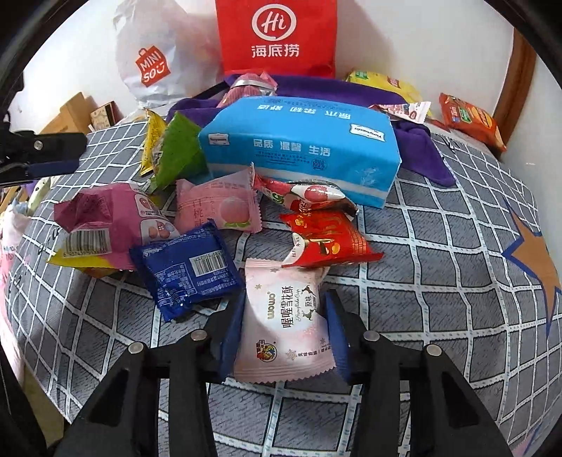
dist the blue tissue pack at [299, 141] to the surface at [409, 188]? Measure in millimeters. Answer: Roughly 125 mm
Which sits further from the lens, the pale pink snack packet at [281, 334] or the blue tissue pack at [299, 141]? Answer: The blue tissue pack
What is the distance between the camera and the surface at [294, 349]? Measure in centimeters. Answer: Roughly 9.2 cm
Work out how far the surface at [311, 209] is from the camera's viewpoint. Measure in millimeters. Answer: Roughly 134 mm
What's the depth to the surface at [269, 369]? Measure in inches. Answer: Roughly 3.5 in
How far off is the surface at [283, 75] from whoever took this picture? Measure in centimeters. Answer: Roughly 32.8 cm
